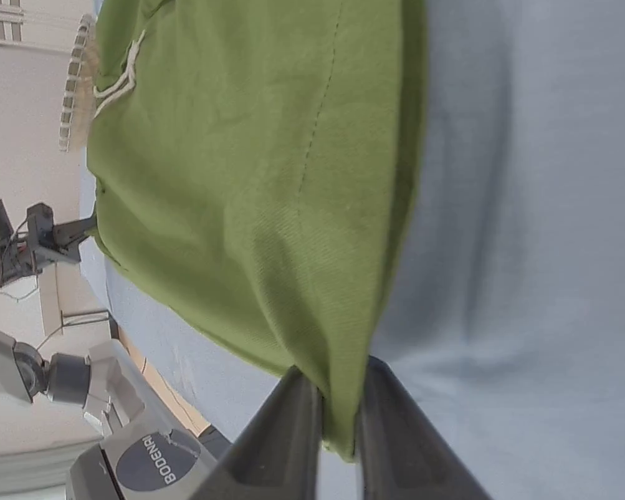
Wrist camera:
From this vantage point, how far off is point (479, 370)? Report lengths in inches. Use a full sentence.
From where the picture was taken, point (479, 370) is about 3.0 in away.
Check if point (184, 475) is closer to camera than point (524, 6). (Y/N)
N
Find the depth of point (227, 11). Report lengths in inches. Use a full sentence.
From where the picture was taken, point (227, 11) is about 5.3 in away.
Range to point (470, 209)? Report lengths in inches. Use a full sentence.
The camera depth at point (470, 209) is 2.9 in.
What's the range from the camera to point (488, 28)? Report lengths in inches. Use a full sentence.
Point (488, 28) appears at a camera distance of 2.4 in.
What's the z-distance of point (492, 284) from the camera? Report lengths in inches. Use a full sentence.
The camera sees point (492, 284) at a depth of 2.8 in.
